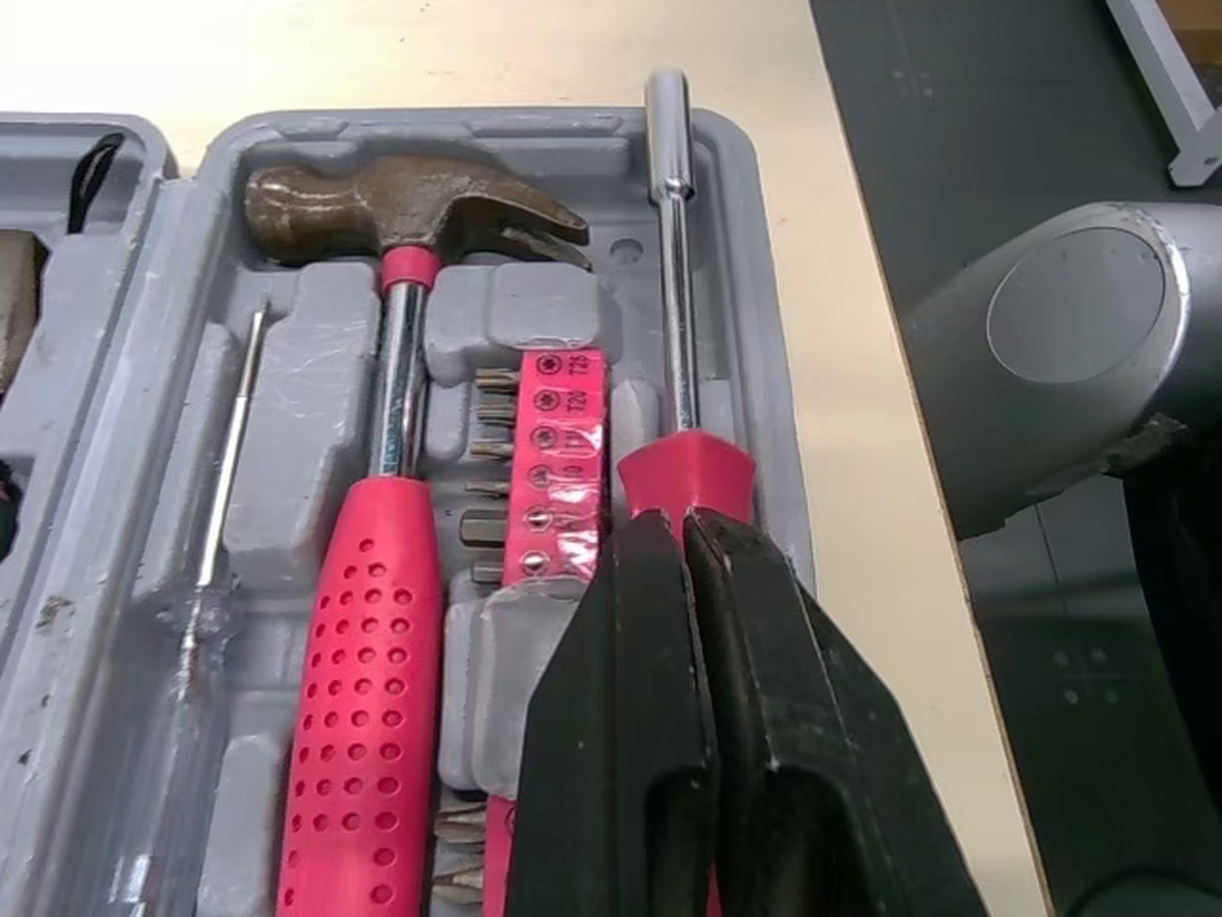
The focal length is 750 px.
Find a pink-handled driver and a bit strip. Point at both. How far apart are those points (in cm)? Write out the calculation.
Pink-handled driver: pixel (669, 247), depth: about 14.0 cm
Bit strip: pixel (545, 476), depth: about 13.2 cm
Offset in the image plane: about 4.8 cm
Depth offset = 14.0 - 13.2 = 0.8 cm
Total distance = sqrt(offset in the image plane^2 + depth offset^2) = sqrt(4.8^2 + 0.8^2) = 4.9 cm
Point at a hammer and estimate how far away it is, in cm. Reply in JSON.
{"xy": [384, 574], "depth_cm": 12.2}
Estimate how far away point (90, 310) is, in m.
0.147
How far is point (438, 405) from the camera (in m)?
0.145
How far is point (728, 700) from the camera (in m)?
0.064
